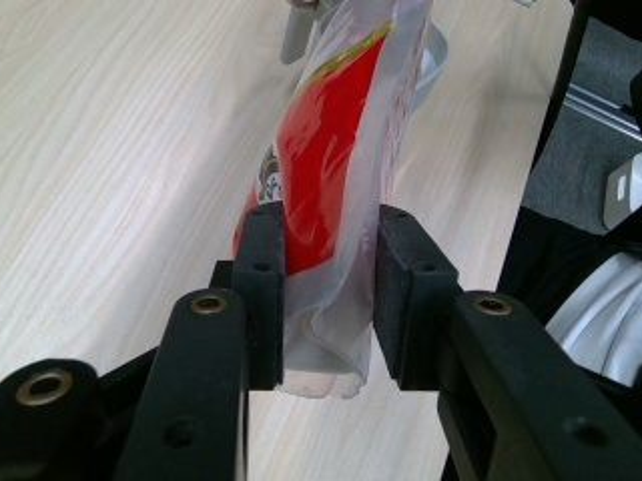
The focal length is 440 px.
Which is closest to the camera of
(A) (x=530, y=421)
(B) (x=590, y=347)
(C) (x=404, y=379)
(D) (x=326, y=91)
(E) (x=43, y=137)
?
(A) (x=530, y=421)

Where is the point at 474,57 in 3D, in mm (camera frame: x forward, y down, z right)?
(419, -174, 145)

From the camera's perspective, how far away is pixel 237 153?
0.34m

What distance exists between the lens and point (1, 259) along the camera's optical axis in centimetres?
28.1

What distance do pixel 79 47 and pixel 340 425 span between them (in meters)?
0.36

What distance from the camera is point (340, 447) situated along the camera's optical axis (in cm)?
28.2

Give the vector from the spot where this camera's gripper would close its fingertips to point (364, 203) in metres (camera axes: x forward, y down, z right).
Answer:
(-0.007, -0.011, 0.007)

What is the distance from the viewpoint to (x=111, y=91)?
339mm

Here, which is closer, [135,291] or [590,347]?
[135,291]

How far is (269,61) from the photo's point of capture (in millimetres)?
376

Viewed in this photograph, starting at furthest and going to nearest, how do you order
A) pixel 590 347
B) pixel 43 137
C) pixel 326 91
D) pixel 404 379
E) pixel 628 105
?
pixel 628 105 > pixel 590 347 > pixel 43 137 > pixel 326 91 > pixel 404 379

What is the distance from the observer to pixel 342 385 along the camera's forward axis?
0.353 feet

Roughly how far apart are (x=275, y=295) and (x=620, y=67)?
1.66 meters

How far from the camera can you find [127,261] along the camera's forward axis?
29.7 centimetres

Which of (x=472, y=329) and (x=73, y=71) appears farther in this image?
(x=73, y=71)

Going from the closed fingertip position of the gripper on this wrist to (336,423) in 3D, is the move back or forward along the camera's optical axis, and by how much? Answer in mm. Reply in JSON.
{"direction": "forward", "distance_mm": 174}

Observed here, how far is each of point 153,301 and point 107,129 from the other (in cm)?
14.2

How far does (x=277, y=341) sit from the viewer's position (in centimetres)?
8.9

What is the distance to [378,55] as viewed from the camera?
0.12m

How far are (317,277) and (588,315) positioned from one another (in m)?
0.40

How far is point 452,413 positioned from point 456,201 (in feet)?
0.99

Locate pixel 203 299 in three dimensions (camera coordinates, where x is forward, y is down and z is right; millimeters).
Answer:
(78, 11, -21)

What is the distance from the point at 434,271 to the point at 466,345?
16 millimetres

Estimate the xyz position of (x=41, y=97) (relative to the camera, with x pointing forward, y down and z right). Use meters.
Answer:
(0.327, -0.112, -0.219)

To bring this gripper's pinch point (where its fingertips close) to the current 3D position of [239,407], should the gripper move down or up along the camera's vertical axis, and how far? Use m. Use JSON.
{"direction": "down", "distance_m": 0.020}

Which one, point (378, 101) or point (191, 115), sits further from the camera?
point (191, 115)

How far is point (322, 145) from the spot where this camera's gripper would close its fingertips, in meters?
0.03
